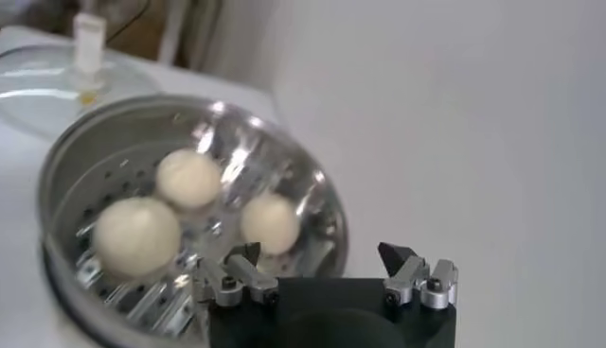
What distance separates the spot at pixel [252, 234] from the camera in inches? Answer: 15 inches
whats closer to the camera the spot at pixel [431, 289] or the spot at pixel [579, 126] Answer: the spot at pixel [431, 289]
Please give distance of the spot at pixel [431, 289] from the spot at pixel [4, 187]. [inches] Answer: 21 inches
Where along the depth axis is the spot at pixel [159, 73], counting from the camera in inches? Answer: 30 inches
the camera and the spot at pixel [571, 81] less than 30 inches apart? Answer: yes
